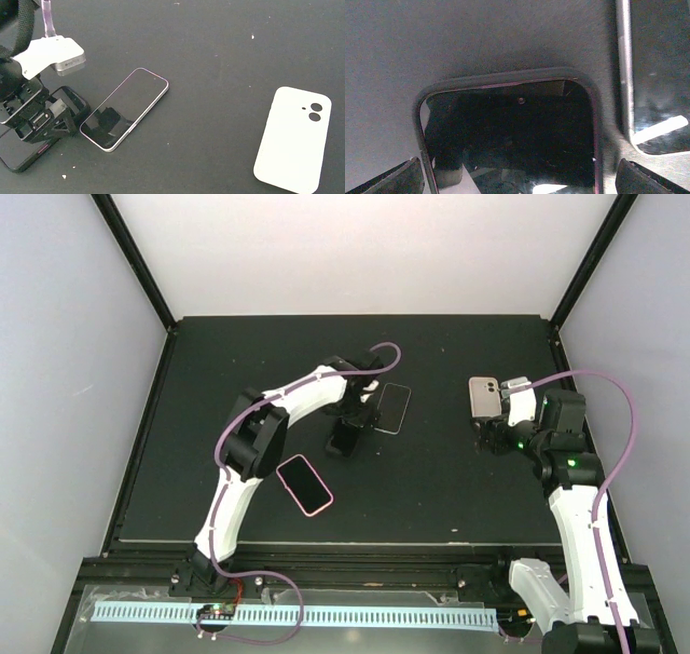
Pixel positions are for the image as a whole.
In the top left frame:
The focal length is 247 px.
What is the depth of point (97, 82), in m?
0.42
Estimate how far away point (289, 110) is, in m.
0.35
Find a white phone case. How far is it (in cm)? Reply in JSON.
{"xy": [293, 139], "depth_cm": 32.9}
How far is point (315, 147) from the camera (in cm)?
32.0
